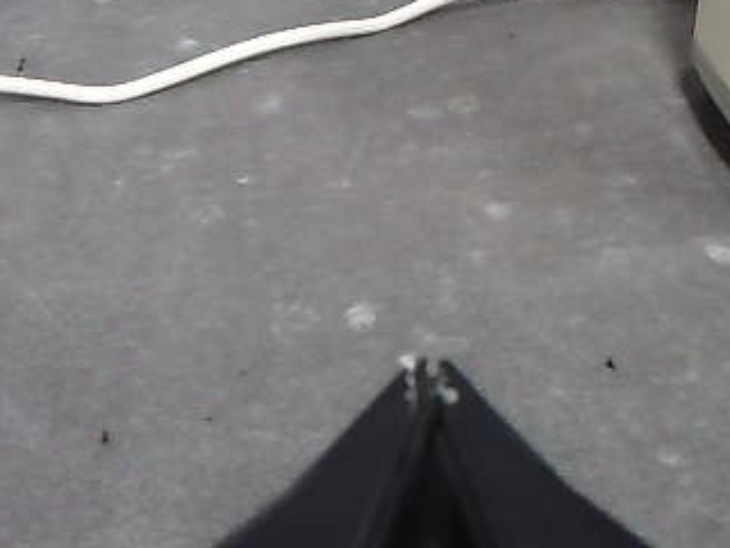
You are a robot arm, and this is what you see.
Input: Estimate the real-world distance between the spot at pixel x=396, y=62 and the spot at pixel x=105, y=467.
Options: 25.4 cm | 13.3 cm
Output: 25.4 cm
Input: Estimate the real-world distance between the spot at pixel x=17, y=530 and the spot at pixel x=283, y=280.
Options: 11.3 cm | 5.3 cm | 24.2 cm
Output: 11.3 cm
Input: Estimate the real-world distance between the spot at pixel x=251, y=326 and the spot at pixel x=383, y=173.
Options: 19.2 cm | 9.7 cm
Output: 9.7 cm
Input: Does the spot at pixel x=383, y=173 lie farther from the camera than the spot at pixel x=396, y=62?
Options: No | Yes
Output: No
Input: What's the camera depth reading for the spot at pixel x=403, y=453?
Options: 6.5 cm | 27.8 cm | 17.2 cm | 10.6 cm
Output: 10.6 cm
Input: Looking at this photo, what's the depth of the spot at pixel x=251, y=326?
Options: 32.8 cm | 19.9 cm
Output: 32.8 cm
Input: Between the spot at pixel x=283, y=280 and the spot at pixel x=105, y=467, what's closest to the camera?
Options: the spot at pixel x=105, y=467 | the spot at pixel x=283, y=280
Output: the spot at pixel x=105, y=467
